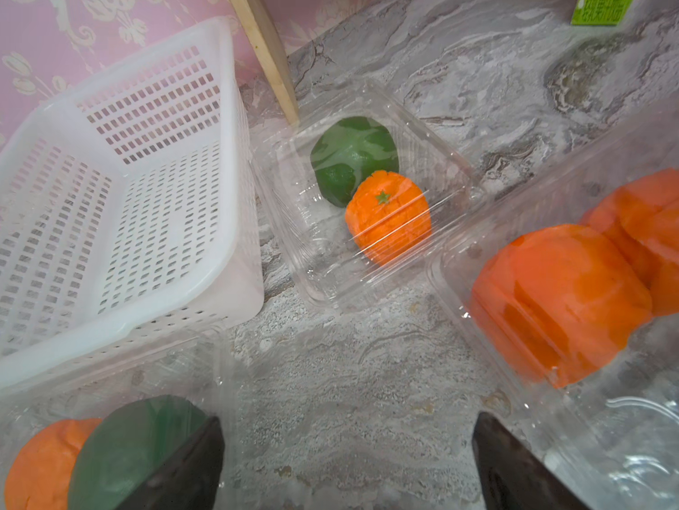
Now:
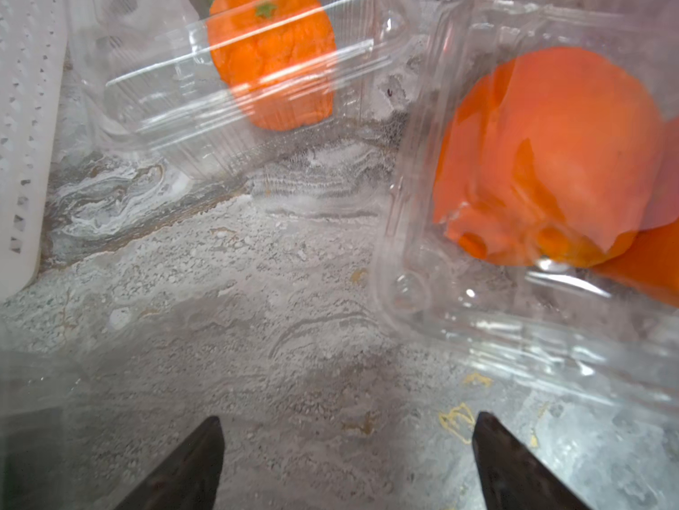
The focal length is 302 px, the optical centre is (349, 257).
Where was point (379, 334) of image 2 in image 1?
[432, 344]
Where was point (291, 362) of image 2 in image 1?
[373, 366]
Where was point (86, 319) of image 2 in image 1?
[246, 346]
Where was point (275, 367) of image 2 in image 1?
[362, 369]
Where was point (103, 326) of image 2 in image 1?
[256, 350]
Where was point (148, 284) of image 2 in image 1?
[281, 323]
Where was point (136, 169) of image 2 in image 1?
[271, 256]
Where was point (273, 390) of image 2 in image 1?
[362, 385]
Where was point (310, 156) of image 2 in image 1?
hidden
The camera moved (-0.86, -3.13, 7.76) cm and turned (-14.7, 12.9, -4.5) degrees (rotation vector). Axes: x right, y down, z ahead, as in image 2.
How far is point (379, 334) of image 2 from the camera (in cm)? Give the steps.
Same point in image 1: (432, 344)
Lens distortion: small
Without the rotation = (432, 344) rotated by (14.7, -12.9, 4.5) degrees = (356, 266)
Disparity in y = 266 - 334 = -68 px
Pixels from centre = 266 - 257 = 9 px
Depth = (focal length · move down - pixels from centre · move ahead) / disparity = (302 · (-3.13) - 9 · 7.76) / (-68) = (-945.26 - 69.84) / (-68) = -1015.1 / (-68) = 14.9 cm
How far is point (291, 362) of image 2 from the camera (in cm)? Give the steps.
Same point in image 1: (373, 366)
Lens distortion: small, but non-square pixels can throw off triangulation
Estimated depth ≈ 14.0 cm
